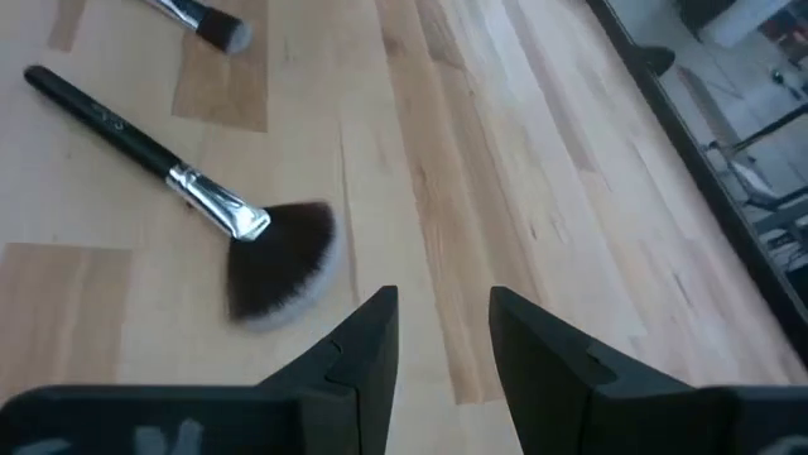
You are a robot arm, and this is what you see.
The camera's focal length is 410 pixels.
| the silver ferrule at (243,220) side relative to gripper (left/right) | Left. |
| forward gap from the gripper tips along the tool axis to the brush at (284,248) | 79 millimetres. |
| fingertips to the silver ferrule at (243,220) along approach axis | 73 millimetres. |
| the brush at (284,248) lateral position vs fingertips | Left by 67 millimetres. |
